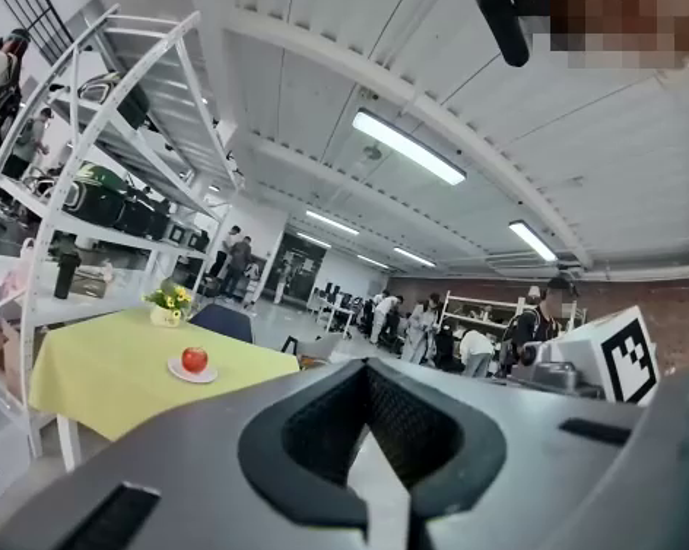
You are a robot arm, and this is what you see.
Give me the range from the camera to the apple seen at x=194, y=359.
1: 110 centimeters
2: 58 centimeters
2
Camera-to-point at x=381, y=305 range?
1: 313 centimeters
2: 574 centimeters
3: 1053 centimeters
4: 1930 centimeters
2
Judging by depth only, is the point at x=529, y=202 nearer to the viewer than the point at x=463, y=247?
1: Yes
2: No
1
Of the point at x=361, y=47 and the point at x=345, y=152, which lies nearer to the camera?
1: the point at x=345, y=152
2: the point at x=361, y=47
2
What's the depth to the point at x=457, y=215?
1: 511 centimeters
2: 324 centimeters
2
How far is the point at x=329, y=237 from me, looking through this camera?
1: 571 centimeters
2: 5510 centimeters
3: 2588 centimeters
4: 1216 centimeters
1
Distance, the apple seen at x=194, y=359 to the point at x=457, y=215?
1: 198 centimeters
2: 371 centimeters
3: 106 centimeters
2
